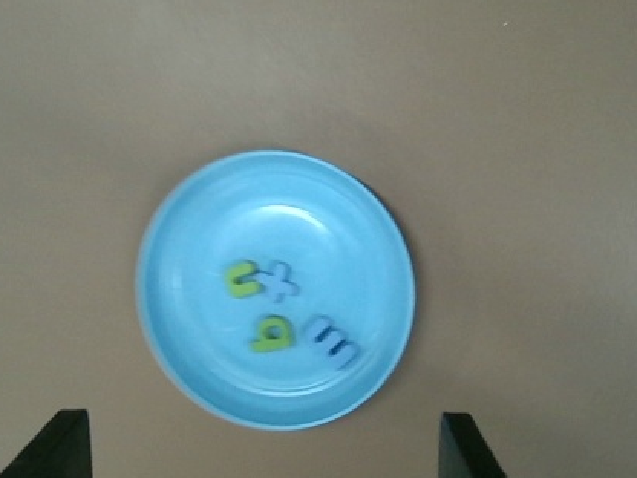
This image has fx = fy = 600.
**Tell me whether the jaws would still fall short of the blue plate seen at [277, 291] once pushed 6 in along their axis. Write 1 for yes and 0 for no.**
1

